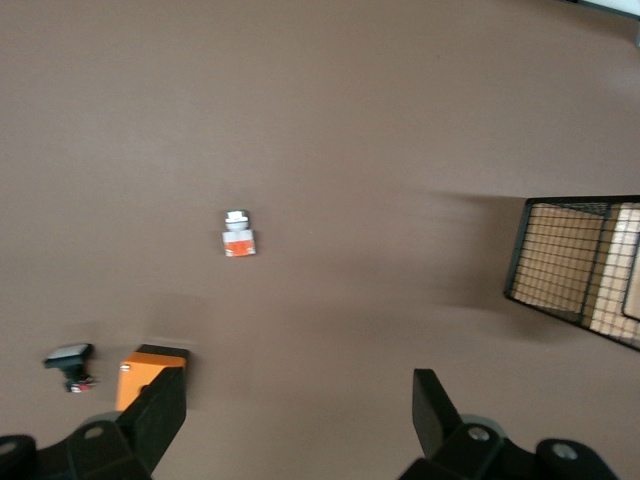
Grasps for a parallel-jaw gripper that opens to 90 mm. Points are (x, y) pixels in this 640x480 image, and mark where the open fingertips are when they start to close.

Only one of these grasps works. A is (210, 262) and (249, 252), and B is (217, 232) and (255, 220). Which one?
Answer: B

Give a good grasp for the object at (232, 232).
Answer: [[218, 235], [259, 229]]

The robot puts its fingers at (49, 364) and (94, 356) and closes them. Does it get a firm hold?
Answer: Yes

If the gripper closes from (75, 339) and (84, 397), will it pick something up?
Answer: Yes

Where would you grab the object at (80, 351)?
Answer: [[44, 355], [96, 363]]

